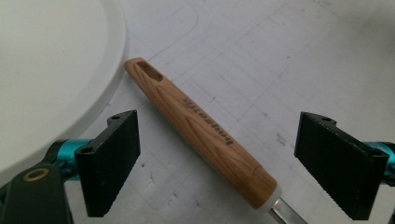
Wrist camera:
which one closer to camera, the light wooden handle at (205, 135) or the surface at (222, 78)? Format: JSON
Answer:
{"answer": "light wooden handle at (205, 135)"}
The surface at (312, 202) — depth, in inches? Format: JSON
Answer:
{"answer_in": 5.1}
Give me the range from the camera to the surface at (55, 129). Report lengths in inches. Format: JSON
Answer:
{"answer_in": 4.3}
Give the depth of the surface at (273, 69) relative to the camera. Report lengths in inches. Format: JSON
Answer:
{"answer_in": 6.9}
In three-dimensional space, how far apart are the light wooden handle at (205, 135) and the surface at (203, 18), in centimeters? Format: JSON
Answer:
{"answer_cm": 12.4}
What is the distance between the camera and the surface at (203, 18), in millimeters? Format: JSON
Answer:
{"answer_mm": 187}
